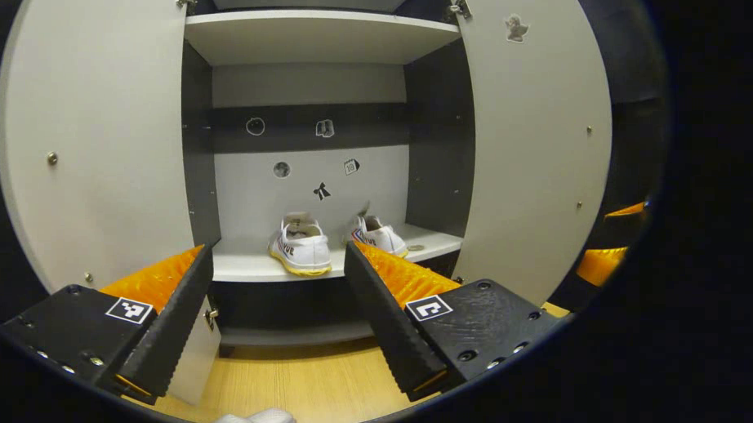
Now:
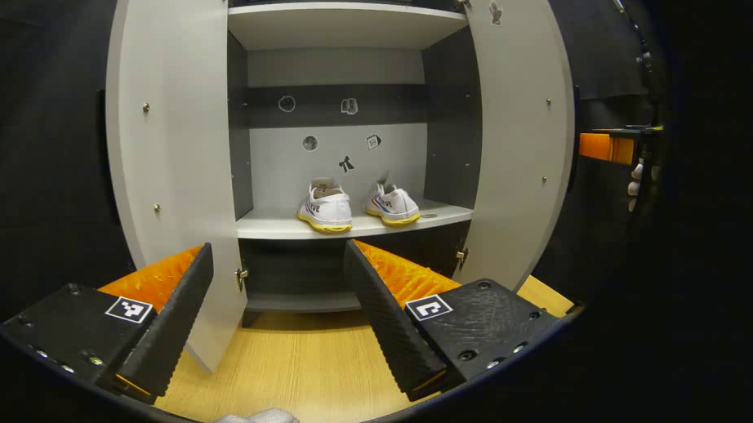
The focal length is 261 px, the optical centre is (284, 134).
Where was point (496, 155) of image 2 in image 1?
[489, 180]
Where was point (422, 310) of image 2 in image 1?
on the gripper
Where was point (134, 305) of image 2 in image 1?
on the gripper
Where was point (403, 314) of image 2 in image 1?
on the gripper
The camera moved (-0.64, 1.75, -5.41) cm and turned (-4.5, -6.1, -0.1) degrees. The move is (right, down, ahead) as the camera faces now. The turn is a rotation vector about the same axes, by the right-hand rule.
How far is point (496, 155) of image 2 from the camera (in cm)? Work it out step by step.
Match in image 1: (489, 180)
Lens distortion: too large to triangulate
Depth ≈ 32.6 cm
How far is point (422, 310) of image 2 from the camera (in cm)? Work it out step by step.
Match in image 1: it moves with the camera, so can't triangulate
Depth ≈ 5.9 cm
